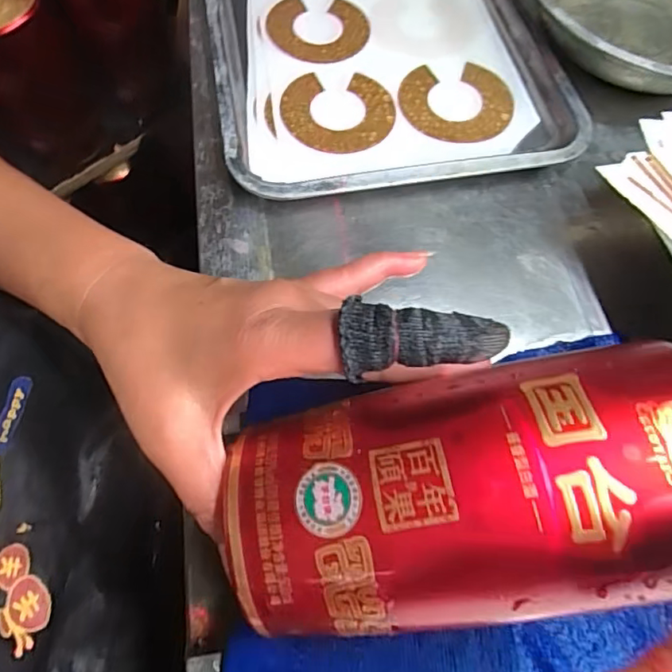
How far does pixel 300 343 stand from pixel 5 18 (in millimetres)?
382

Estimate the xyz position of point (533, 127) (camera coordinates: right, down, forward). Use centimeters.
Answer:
(14.4, -15.3, 38.1)

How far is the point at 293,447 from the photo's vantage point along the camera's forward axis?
20.9 centimetres

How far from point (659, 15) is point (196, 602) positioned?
1.737 feet

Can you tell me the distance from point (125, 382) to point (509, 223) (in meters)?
0.263

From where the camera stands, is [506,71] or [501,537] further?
[506,71]

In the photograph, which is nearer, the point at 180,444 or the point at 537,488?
the point at 537,488

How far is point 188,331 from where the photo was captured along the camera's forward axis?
0.682 ft

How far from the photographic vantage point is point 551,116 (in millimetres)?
384

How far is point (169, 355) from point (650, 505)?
0.165 metres

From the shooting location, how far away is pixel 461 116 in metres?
0.388

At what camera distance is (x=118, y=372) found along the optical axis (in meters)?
0.219

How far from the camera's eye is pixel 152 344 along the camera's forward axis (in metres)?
0.212

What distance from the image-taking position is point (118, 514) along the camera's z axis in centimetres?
32.2

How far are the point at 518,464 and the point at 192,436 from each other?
0.114 meters

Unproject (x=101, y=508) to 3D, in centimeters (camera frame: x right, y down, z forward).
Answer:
(-13.0, 9.2, 31.2)

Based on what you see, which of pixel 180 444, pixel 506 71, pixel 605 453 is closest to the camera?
pixel 605 453

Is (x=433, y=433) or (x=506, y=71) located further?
(x=506, y=71)

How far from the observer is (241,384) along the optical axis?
0.203 m

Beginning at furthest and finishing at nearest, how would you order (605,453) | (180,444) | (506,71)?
(506,71) > (180,444) > (605,453)

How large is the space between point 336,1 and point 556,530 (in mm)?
429

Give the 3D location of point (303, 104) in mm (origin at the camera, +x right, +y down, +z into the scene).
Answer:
(-24, -174, 380)

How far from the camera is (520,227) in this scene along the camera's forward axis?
360 millimetres
